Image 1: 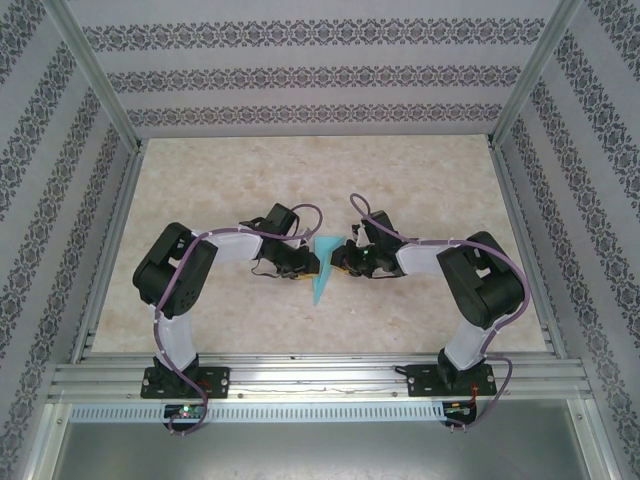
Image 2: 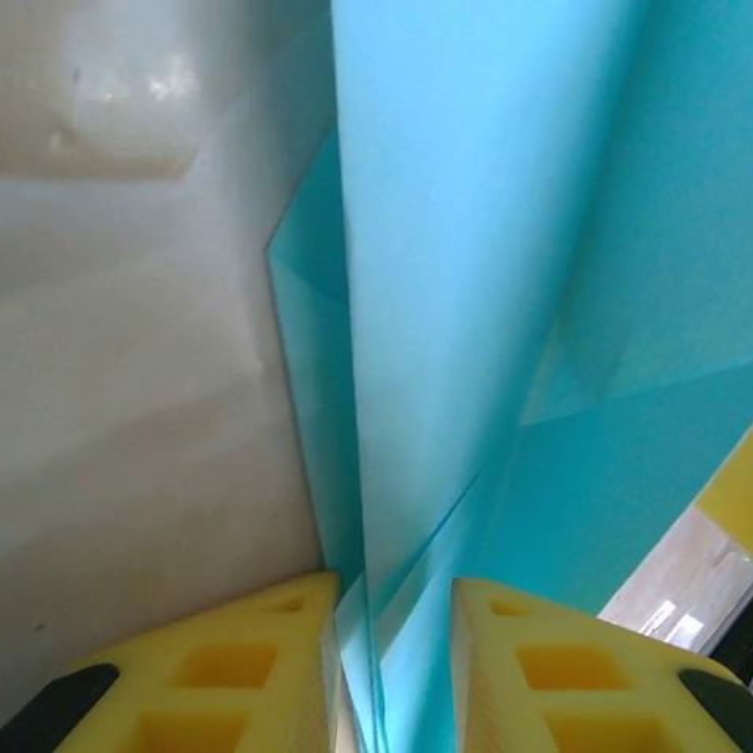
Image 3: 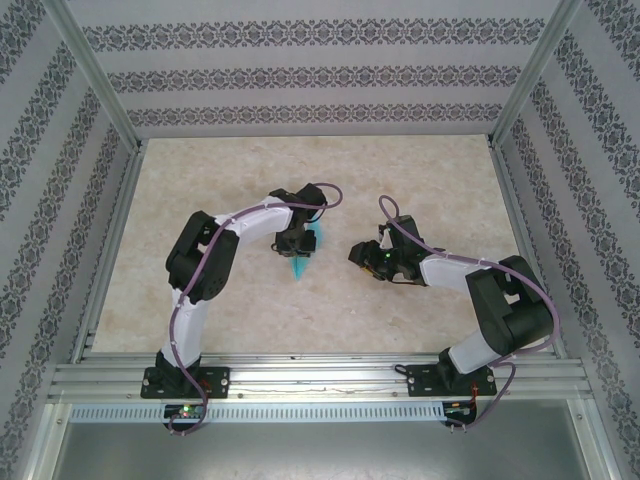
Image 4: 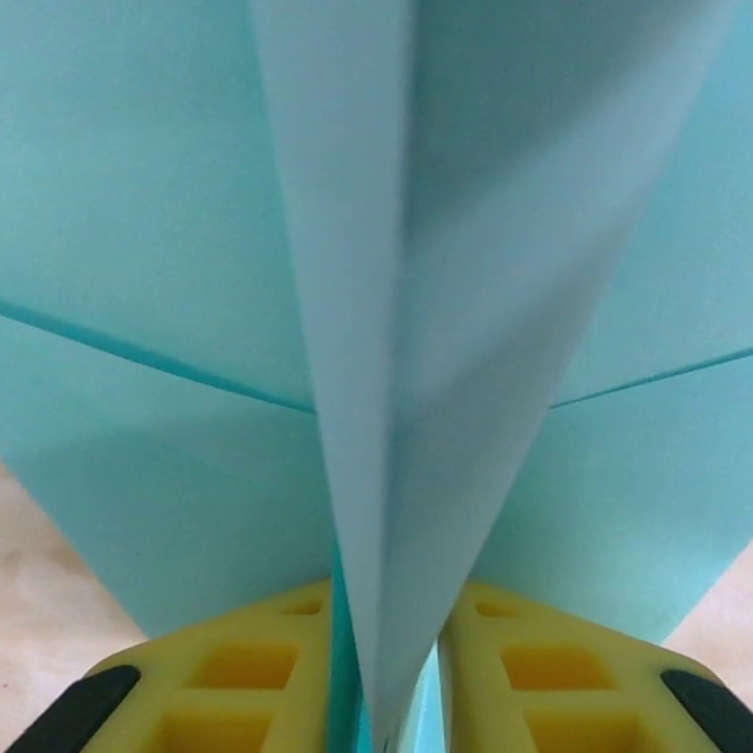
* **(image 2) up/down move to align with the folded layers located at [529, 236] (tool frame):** 51 millimeters up
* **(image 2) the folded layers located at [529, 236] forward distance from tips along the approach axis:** 24 millimeters
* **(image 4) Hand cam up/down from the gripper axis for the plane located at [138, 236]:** up
